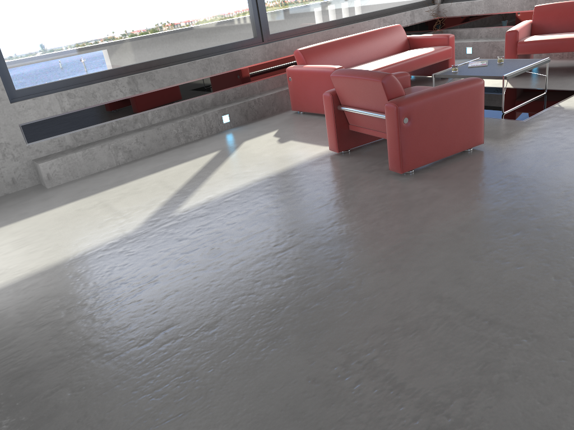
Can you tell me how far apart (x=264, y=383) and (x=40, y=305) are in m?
1.83

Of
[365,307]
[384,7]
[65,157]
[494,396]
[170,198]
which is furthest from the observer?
[384,7]

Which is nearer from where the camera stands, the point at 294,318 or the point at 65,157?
the point at 294,318

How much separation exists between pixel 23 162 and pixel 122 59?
178 cm

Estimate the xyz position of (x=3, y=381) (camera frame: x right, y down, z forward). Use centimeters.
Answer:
(-150, 88, 263)

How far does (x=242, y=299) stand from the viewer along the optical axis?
3000mm

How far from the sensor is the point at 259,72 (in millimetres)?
7540

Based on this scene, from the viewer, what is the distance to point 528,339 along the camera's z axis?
2321mm

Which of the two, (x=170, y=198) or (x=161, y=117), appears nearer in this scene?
(x=170, y=198)

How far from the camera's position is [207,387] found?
235 cm

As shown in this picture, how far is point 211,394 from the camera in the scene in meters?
2.31

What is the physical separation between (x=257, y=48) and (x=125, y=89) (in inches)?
83.8

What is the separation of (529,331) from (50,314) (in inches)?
109

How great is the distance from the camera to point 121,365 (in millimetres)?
2601

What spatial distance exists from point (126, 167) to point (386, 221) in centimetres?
364

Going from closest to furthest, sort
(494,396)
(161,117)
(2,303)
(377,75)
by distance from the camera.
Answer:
(494,396)
(2,303)
(377,75)
(161,117)

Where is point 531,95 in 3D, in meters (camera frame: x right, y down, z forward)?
(3.07, -1.50, 6.25)

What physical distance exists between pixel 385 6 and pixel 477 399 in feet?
27.7

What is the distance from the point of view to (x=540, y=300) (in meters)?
2.57

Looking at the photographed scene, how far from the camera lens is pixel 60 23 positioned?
5.83 meters

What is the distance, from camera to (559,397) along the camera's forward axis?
199 cm

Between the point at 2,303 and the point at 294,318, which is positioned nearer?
the point at 294,318

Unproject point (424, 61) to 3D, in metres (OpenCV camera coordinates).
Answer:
(2.00, -2.24, 7.26)
